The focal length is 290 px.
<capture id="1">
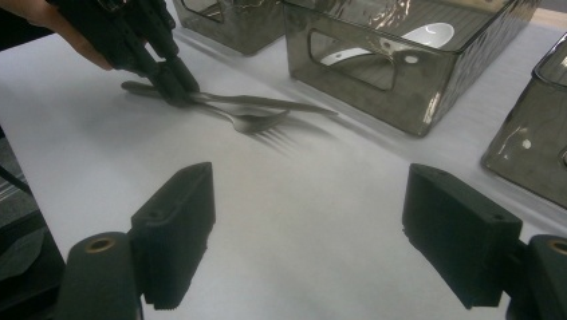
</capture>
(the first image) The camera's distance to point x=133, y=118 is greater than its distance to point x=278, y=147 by 4.0 centimeters.
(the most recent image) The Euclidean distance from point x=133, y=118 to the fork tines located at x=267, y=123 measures 13.4 centimeters.
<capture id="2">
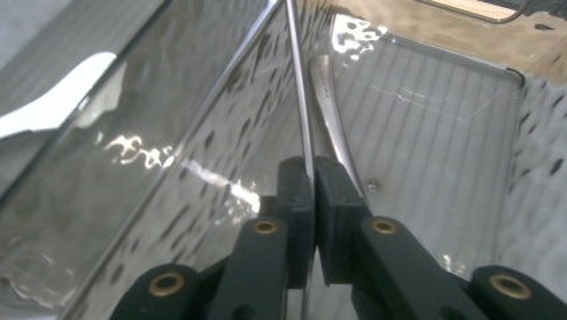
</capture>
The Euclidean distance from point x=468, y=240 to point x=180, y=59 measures 18.7 centimeters.
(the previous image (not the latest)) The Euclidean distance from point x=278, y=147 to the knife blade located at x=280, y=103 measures 4.5 centimeters.
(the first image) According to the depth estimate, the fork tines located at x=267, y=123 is 26.0 centimeters from the camera.
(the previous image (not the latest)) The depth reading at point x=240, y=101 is 27.3 centimeters.
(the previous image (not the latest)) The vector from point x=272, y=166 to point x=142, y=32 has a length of 16.2 centimeters.
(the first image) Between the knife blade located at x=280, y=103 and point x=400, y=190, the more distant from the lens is the knife blade located at x=280, y=103.
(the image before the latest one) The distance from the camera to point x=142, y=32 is 24.9 centimeters.
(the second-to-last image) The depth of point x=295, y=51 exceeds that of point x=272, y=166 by 4.4 centimeters.
